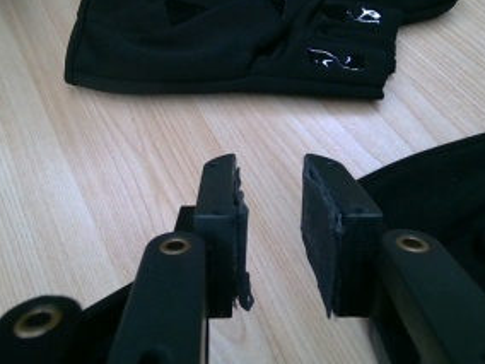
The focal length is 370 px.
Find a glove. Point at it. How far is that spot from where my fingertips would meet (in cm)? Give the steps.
Where the fingertips would meet: pixel (267, 180), depth: about 11.2 cm
Glove: pixel (282, 26), depth: about 20.3 cm
Forward = object depth - fingertip depth = 20.3 - 11.2 = 9.1 cm
Right of the fingertips: about 1.5 cm
Down from the fingertips: about -7.9 cm
Distance = sqrt(forward^2 + right^2 + down^2) = sqrt(9.1^2 + 1.5^2 + (-7.9)^2) = 12.1 cm
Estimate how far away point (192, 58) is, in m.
0.201
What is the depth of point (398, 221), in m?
0.161
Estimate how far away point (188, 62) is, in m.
0.201
